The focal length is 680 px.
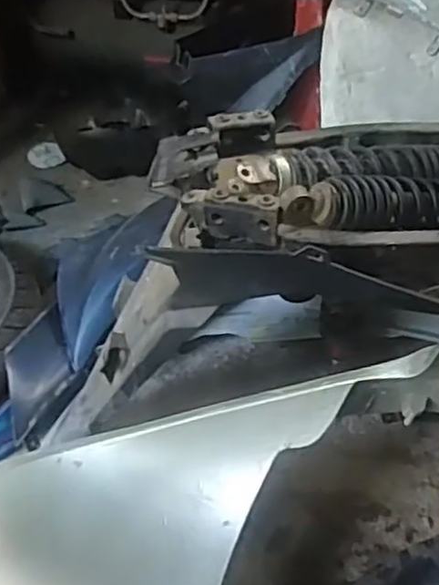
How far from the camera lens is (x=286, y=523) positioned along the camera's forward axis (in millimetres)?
840

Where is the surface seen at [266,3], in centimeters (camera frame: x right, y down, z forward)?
(9.9, -60.0, 137.1)

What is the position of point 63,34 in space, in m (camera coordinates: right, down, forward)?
(-0.339, -0.573, 1.529)

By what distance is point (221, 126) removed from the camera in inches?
27.86

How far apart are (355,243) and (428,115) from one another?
0.448m

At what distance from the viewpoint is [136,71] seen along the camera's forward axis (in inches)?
61.69

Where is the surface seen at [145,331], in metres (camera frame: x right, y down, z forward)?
(-0.073, 0.039, 0.718)

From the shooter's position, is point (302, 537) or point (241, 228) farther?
point (302, 537)

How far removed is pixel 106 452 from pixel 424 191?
411mm

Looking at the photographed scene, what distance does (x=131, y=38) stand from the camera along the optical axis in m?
1.512

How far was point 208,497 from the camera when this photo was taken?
0.680m

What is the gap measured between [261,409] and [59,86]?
120.6 cm

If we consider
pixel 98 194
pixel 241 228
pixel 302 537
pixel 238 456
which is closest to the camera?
pixel 241 228

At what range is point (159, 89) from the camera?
5.170 ft

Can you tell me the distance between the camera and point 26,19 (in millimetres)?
1556

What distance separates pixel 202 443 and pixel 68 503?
136mm

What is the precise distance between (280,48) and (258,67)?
4.9 cm

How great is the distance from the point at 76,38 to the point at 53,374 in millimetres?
928

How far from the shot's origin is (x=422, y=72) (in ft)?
3.013

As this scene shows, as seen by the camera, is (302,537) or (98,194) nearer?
(302,537)

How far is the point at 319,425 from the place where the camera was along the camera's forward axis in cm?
63.6

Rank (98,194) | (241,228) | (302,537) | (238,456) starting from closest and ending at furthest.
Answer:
1. (241,228)
2. (238,456)
3. (302,537)
4. (98,194)
